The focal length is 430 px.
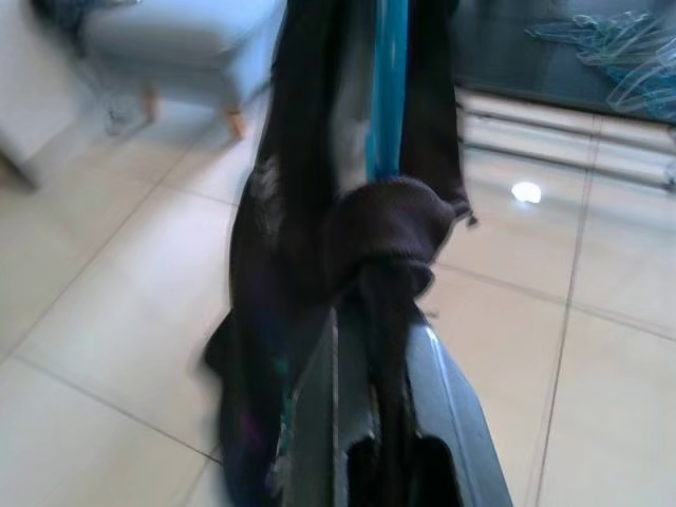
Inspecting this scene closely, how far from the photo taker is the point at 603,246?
3.000 feet

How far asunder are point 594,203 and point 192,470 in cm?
100.8

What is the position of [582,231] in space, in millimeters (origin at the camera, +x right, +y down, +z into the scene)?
(540, -33, 935)

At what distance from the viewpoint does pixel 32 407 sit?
83.5cm

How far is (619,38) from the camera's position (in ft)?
4.060

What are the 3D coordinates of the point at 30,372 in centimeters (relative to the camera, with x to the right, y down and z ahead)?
(-62.4, 25.5, 86.7)

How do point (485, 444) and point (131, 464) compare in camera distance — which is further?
point (131, 464)

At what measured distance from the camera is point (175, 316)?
0.908m

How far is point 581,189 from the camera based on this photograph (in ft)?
3.257

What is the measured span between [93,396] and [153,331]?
0.530ft

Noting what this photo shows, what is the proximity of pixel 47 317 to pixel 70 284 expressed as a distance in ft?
0.270

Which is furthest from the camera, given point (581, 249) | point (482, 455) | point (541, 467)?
point (581, 249)

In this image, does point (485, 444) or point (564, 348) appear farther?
point (564, 348)

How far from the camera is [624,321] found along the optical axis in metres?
0.831

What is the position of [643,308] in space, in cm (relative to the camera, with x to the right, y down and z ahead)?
(60.8, 12.3, 84.2)

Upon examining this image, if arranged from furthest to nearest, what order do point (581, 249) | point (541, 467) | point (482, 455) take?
point (581, 249) > point (541, 467) > point (482, 455)

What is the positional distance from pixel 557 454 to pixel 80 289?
3.311ft

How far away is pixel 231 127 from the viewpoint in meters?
1.216

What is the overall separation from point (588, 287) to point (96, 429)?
1.009 meters

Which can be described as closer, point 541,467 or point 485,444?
point 485,444

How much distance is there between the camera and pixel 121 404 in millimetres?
828

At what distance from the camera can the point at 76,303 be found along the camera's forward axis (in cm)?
93.8
